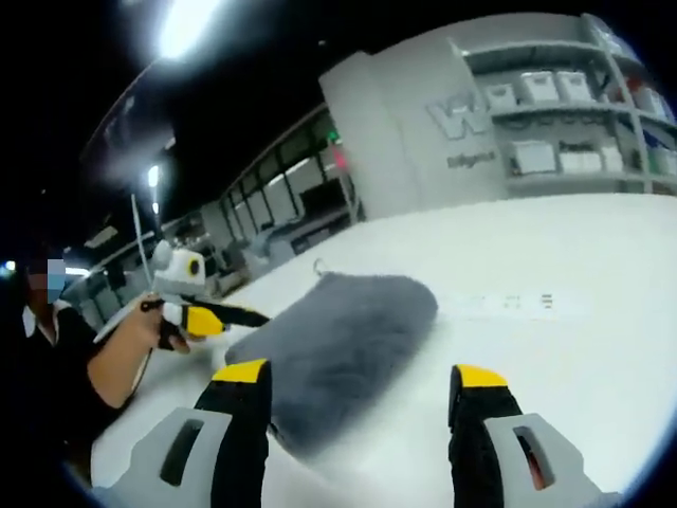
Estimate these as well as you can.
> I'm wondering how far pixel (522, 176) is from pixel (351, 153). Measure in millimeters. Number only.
1847
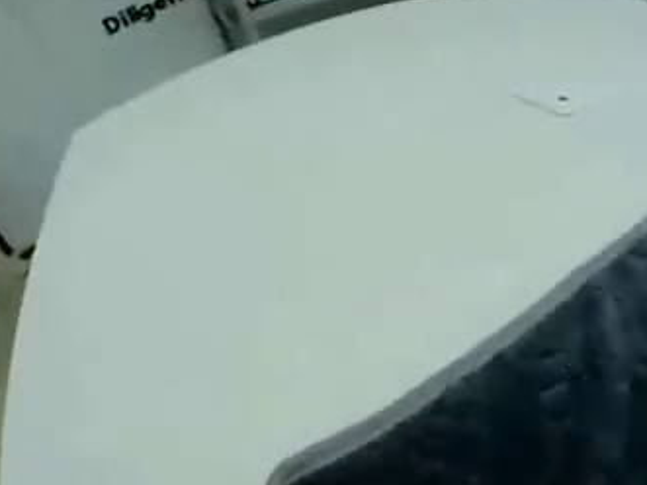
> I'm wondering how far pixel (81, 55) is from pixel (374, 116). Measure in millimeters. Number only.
2135
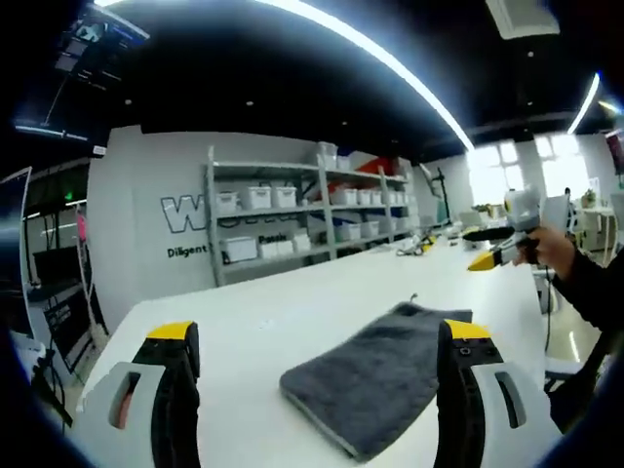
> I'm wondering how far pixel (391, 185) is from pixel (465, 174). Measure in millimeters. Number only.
2472
